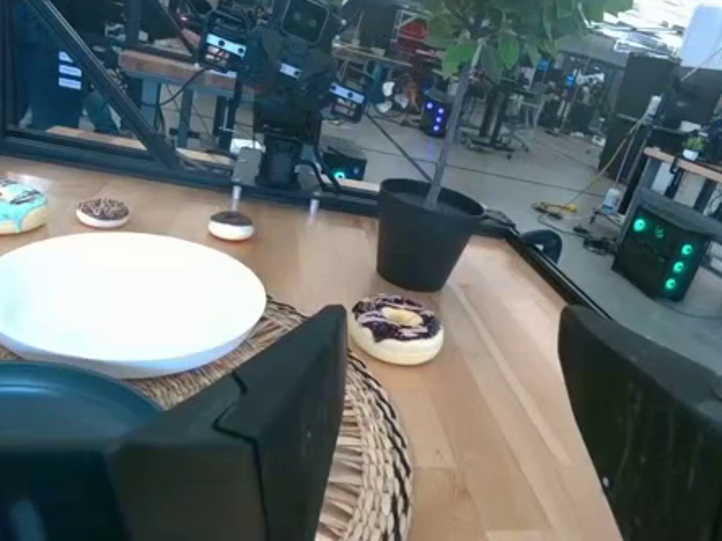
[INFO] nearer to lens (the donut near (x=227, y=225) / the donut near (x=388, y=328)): the donut near (x=388, y=328)
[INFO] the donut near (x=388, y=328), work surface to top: 1 inch
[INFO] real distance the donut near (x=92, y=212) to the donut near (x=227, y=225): 5 inches
